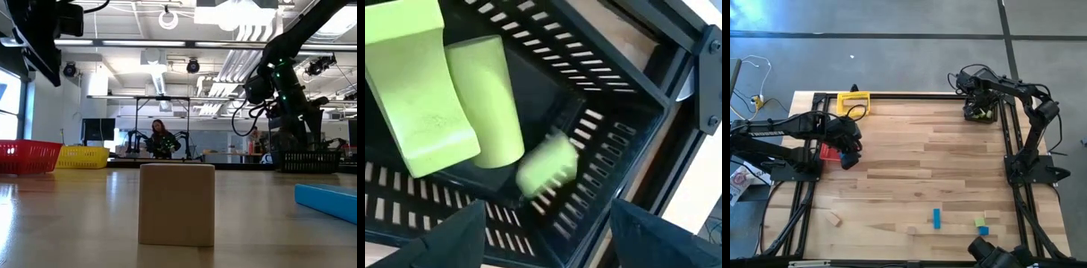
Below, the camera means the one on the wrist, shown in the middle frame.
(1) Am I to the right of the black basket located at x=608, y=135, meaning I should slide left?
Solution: No.
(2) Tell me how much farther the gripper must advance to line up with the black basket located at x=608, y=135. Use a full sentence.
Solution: The forward distance from the fingertips along the tool axis to the black basket located at x=608, y=135 is 0.071 m.
